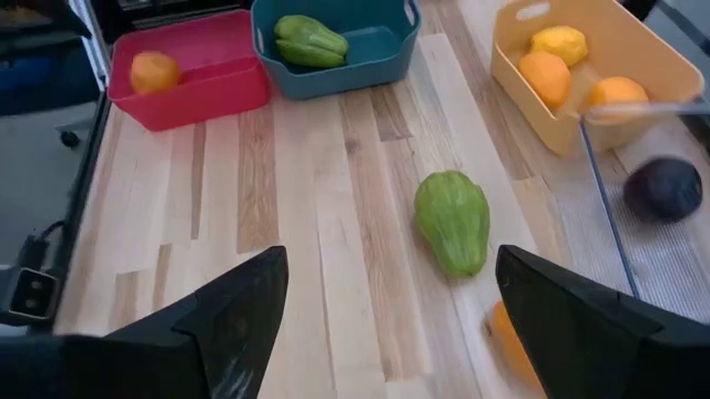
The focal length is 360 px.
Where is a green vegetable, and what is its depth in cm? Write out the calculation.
Location: (452, 212)
Opposite edges: (452, 171), (452, 276)
Span in pixels = 276 - 171 = 105 px
Actual span ≈ 10.0 cm
Distance from the camera = focal length * actual span / span in pixels = 360 * 10.0 / 105 = 34.3 cm
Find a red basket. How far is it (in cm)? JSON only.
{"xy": [223, 88], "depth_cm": 44.1}
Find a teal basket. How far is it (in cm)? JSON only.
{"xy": [378, 23], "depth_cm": 52.6}
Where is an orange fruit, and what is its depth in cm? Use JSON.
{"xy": [153, 67], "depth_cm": 44.6}
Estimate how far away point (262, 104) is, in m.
0.48
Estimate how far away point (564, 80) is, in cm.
40.4
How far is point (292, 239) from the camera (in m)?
0.39
